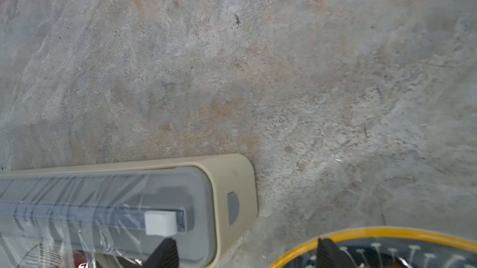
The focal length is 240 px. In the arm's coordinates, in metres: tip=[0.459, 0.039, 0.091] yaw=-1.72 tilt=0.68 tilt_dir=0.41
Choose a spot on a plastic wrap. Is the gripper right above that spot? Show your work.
Plastic wrap: pixel (37, 226)
Going straight down, the gripper lands at: (297, 204)
Gap right in the picture: about -0.182 m
Gap up in the picture: about -0.020 m
Picture right, in the arm's axes = (cos(yaw), sin(yaw)) = (cos(-1.72), sin(-1.72)) = (-0.149, -0.989)
Picture up, in the arm's axes = (-sin(yaw), cos(yaw)) = (0.989, -0.149)
Move = gap right * picture right + gap up * picture up = -0.182 * (-0.149, -0.989) + (-0.020) * (0.989, -0.149) = (0.007, 0.183) m
Target = tip + move = (0.459, 0.039) + (0.007, 0.183) = (0.466, 0.222) m
Distance to move = sqrt(0.007^2 + 0.183^2) = 0.183 m
Lined up (within 0.02 m)? 0.183 >= 0.02, so no
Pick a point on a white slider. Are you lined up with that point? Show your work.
White slider: pixel (158, 222)
Going straight down, the gripper lands at: (297, 204)
Gap right in the picture: about -0.063 m
Gap up in the picture: about -0.002 m
Picture right, in the arm's axes = (cos(yaw), sin(yaw)) = (cos(-1.72), sin(-1.72)) = (-0.149, -0.989)
Picture up, in the arm's axes = (-sin(yaw), cos(yaw)) = (0.989, -0.149)
Move = gap right * picture right + gap up * picture up = -0.063 * (-0.149, -0.989) + (-0.002) * (0.989, -0.149) = (0.007, 0.063) m
Target = tip + move = (0.459, 0.039) + (0.007, 0.063) = (0.466, 0.102) m
Distance to move = sqrt(0.007^2 + 0.063^2) = 0.063 m
Lined up (within 0.02 m)? 0.063 >= 0.02, so no
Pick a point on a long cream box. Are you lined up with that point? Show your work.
Long cream box: pixel (243, 182)
Going straight down, the gripper lands at: (297, 204)
Gap right in the picture: about -0.032 m
Gap up in the picture: about 0.014 m
Picture right, in the arm's axes = (cos(yaw), sin(yaw)) = (cos(-1.72), sin(-1.72)) = (-0.149, -0.989)
Picture up, in the arm's axes = (-sin(yaw), cos(yaw)) = (0.989, -0.149)
Move = gap right * picture right + gap up * picture up = -0.032 * (-0.149, -0.989) + 0.014 * (0.989, -0.149) = (0.019, 0.030) m
Target = tip + move = (0.459, 0.039) + (0.019, 0.030) = (0.478, 0.069) m
Distance to move = sqrt(0.019^2 + 0.030^2) = 0.036 m
Lined up (within 0.02 m)? 0.036 >= 0.02, so no
